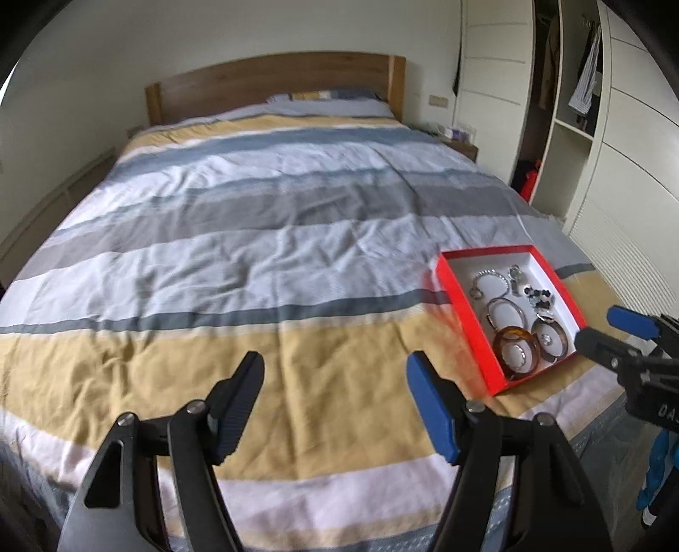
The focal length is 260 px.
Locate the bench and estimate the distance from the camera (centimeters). not found
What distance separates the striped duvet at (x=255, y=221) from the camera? 46.2 centimetres
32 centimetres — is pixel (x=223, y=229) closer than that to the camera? no
